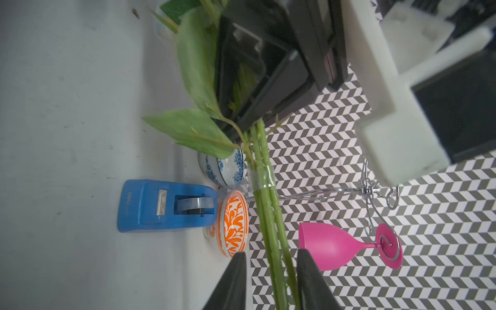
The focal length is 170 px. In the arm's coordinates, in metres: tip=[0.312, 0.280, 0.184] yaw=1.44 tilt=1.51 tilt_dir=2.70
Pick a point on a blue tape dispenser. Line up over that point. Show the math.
Blue tape dispenser: pixel (157, 204)
Where the gripper would land: (26, 275)
Offset right in the picture ≈ 0.042 m
Offset up in the picture ≈ 0.073 m
Picture right, in the arm's axes = (cos(yaw), sin(yaw)) = (cos(1.44), sin(1.44)) = (0.130, 0.991)
Picture up, in the arm's axes = (-sin(yaw), cos(yaw)) = (-0.991, 0.130)
Move = offset right · picture right + offset up · picture up = 0.042 · (0.130, 0.991) + 0.073 · (-0.991, 0.130) = (-0.067, 0.051) m
Goal = tip + move = (0.312, 0.280) + (-0.067, 0.051) = (0.245, 0.331) m
Distance to move = √((-0.067)² + 0.051²) = 0.084 m
Lined up to begin with (within 0.02 m)? 0.084 ≥ 0.02, so no
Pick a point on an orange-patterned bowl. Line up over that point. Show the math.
Orange-patterned bowl: pixel (226, 233)
Where the gripper would land: (26, 275)
Offset right in the picture ≈ 0.199 m
Offset up in the picture ≈ 0.112 m
Picture right, in the arm's axes = (cos(yaw), sin(yaw)) = (cos(1.44), sin(1.44)) = (0.130, 0.991)
Picture up, in the arm's axes = (-sin(yaw), cos(yaw)) = (-0.991, 0.130)
Move = offset right · picture right + offset up · picture up = 0.199 · (0.130, 0.991) + 0.112 · (-0.991, 0.130) = (-0.085, 0.212) m
Goal = tip + move = (0.312, 0.280) + (-0.085, 0.212) = (0.227, 0.492) m
Distance to move = √((-0.085)² + 0.212²) = 0.228 m
Lined up to begin with (within 0.02 m)? 0.228 ≥ 0.02, so no
